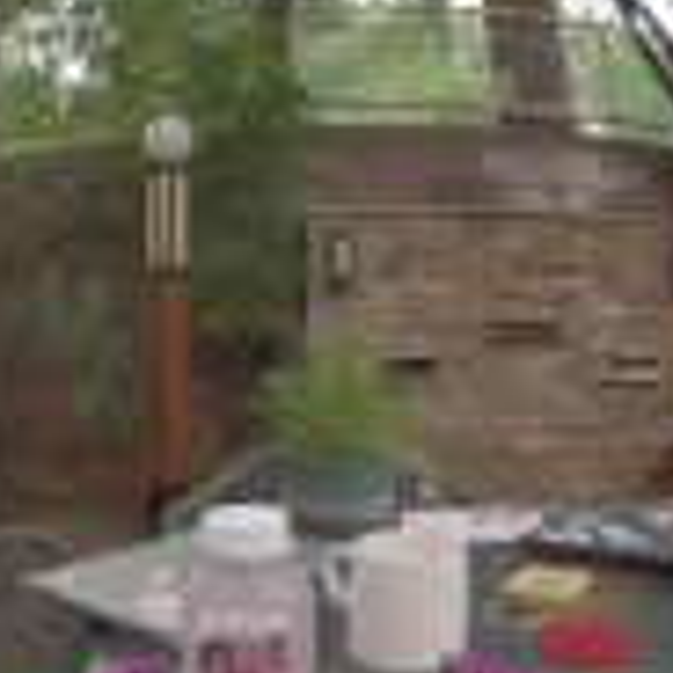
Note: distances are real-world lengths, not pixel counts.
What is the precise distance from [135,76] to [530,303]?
8.473 feet

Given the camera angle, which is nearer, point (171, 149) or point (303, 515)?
point (303, 515)

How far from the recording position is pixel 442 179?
3.601m

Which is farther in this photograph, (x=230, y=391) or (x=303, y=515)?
(x=230, y=391)

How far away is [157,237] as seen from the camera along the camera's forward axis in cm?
289.2

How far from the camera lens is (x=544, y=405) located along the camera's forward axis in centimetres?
357.7

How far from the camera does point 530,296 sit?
11.784 ft

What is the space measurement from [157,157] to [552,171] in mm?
2273

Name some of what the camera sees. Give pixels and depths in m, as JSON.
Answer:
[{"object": "white cup", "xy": [405, 588], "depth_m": 0.475}]

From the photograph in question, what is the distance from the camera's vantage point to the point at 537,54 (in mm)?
3637

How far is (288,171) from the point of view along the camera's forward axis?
3.348 meters

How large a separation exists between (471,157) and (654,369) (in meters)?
1.695

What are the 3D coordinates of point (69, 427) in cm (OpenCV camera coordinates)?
(-145.1, 47.1, 324.1)

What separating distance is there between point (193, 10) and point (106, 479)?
2.739 metres

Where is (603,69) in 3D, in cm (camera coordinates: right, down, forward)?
(173.8, -179.0, 366.0)

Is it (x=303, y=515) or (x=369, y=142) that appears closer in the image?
(x=303, y=515)

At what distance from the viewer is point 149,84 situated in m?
3.262

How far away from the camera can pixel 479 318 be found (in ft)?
11.724
